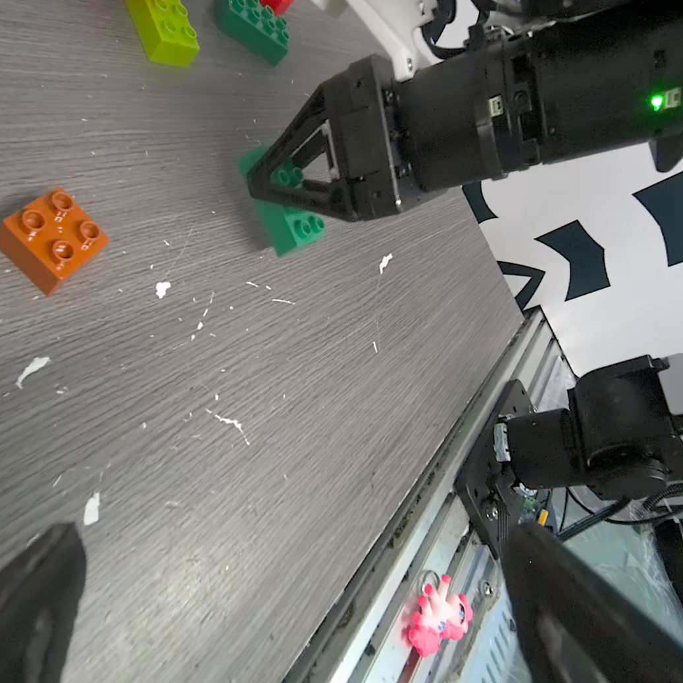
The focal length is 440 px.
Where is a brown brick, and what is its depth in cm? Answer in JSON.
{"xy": [50, 240], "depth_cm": 19.1}
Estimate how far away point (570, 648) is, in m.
0.071
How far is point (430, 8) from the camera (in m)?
0.235
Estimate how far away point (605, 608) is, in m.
0.063
